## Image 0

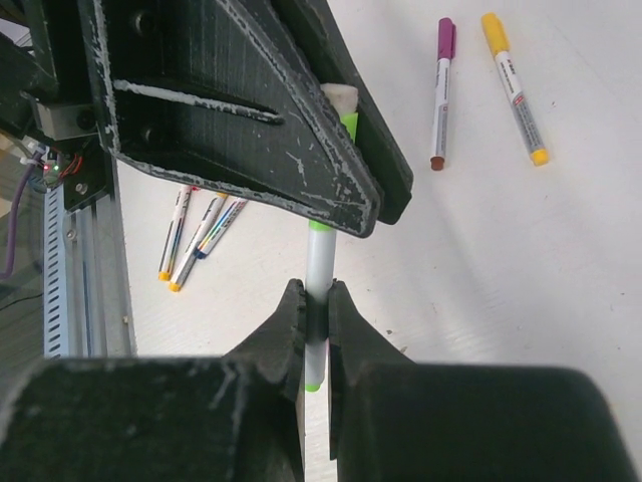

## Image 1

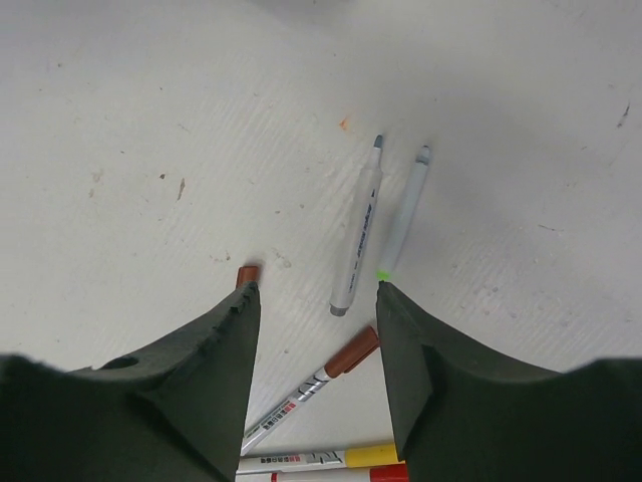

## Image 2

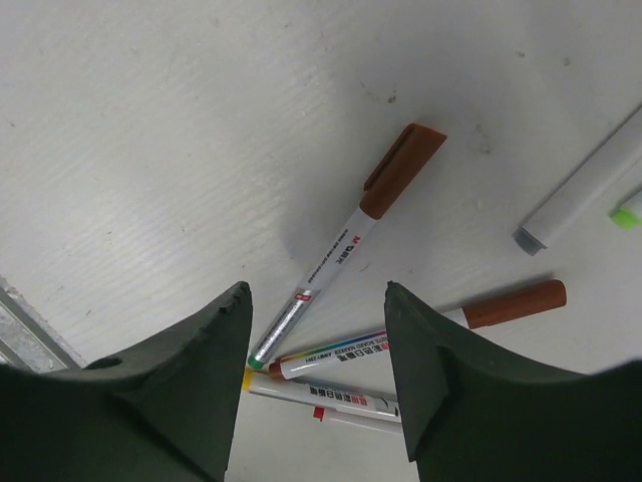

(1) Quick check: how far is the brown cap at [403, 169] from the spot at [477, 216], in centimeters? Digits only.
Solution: 4.0
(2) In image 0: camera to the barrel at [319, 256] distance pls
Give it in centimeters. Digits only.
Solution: 12.2
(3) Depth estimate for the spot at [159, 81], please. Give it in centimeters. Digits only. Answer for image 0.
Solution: 10.8
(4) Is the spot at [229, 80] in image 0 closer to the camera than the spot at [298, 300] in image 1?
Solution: yes
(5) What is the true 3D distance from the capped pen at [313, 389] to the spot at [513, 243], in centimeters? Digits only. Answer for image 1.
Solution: 15.6
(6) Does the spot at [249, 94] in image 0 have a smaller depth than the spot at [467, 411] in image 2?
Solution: no
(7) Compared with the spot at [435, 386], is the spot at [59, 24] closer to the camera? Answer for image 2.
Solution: no
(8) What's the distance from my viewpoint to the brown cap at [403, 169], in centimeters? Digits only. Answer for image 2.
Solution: 15.2
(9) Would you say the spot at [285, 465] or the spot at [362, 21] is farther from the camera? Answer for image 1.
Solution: spot at [285, 465]
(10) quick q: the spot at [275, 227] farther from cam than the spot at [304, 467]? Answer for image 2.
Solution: no
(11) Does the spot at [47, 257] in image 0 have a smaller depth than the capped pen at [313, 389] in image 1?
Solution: no
